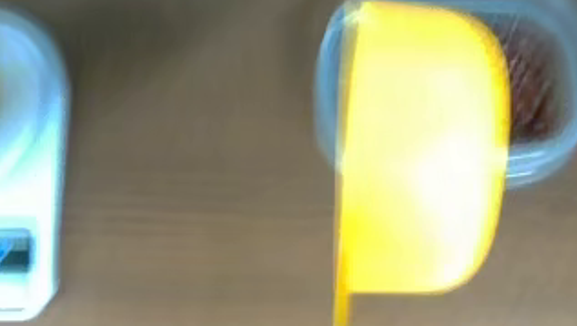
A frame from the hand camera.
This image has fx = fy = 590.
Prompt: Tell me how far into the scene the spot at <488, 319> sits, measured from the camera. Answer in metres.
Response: 0.381 m

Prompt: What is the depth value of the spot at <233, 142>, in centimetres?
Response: 44.7 cm

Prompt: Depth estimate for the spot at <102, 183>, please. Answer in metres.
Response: 0.455 m

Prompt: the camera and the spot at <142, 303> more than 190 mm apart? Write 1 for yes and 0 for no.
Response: 1

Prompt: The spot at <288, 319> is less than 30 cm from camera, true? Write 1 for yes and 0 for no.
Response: 0

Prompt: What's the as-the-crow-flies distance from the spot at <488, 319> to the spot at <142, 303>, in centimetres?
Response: 23.9 cm

